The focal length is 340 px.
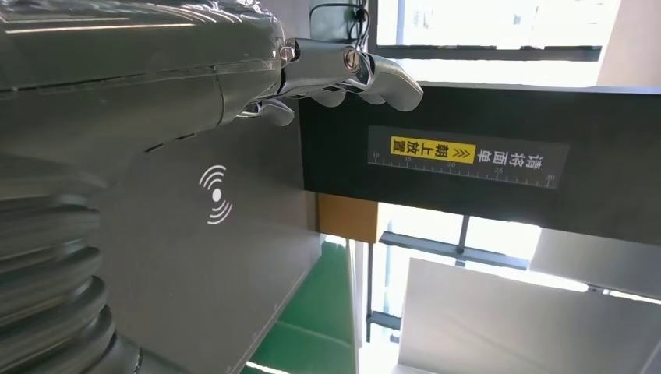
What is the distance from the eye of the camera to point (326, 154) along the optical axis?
0.37m

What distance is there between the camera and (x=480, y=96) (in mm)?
282

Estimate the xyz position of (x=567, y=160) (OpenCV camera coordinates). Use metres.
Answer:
(0.193, -0.025, 0.273)

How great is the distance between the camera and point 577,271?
6.474ft

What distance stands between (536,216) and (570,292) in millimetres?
2287

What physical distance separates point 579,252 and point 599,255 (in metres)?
0.10

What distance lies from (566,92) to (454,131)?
0.286 ft

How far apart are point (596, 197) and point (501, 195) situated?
0.07 meters

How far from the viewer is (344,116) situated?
0.34 m

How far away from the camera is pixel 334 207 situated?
45.7 cm

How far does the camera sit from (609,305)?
2.01m

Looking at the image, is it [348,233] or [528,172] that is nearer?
[528,172]

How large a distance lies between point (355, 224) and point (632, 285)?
2.23 meters

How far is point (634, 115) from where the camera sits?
244 millimetres

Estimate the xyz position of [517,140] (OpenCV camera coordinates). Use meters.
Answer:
(0.157, -0.042, 0.283)

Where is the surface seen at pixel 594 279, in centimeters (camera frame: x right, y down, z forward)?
(154.0, 52.5, 195.2)

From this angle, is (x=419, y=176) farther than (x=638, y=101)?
Yes

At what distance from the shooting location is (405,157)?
33.0 centimetres

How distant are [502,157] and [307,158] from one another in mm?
197

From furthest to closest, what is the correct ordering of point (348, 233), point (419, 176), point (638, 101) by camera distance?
point (348, 233)
point (419, 176)
point (638, 101)

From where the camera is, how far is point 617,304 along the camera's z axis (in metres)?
1.99

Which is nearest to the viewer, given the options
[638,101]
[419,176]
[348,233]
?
[638,101]
